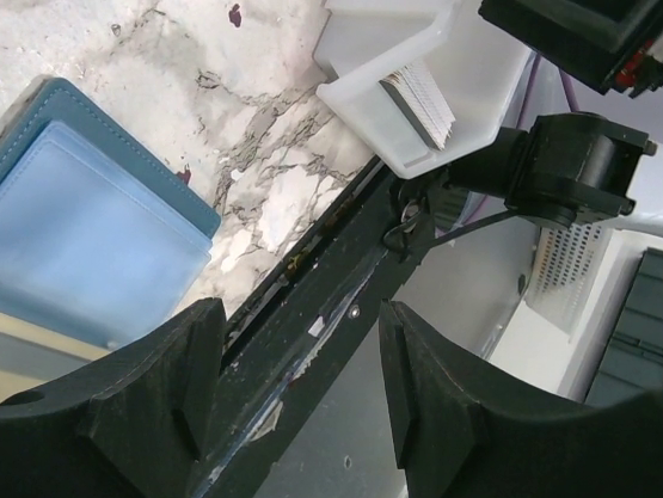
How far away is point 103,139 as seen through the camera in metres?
0.177

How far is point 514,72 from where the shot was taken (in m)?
0.312

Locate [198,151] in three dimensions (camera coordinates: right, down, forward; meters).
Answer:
(-0.064, -0.047, 0.225)

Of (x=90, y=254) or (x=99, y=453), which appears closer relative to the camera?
(x=99, y=453)

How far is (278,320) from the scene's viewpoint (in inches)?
12.76

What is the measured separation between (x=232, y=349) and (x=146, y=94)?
0.540ft

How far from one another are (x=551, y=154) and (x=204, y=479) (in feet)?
1.136

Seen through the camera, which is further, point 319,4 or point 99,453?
point 319,4

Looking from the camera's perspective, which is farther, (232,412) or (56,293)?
(232,412)

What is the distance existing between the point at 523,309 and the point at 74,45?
95.7 cm

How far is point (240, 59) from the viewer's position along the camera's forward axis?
22.8cm

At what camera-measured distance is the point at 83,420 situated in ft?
0.203

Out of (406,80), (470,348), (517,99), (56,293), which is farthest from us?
(470,348)

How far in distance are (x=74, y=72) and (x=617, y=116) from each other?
2.228 ft

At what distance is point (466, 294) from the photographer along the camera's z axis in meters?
0.636

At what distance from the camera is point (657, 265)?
8.100ft

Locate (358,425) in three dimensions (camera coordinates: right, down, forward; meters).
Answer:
(0.028, 0.183, 0.483)

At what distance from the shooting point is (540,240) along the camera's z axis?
869mm

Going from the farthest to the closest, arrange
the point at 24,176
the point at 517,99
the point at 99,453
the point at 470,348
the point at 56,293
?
the point at 470,348 > the point at 517,99 > the point at 56,293 > the point at 24,176 > the point at 99,453

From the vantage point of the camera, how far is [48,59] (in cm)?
16.2

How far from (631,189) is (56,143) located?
1.209ft

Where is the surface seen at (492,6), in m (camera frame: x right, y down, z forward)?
(0.091, -0.136, 0.264)

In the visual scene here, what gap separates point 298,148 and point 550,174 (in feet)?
0.669
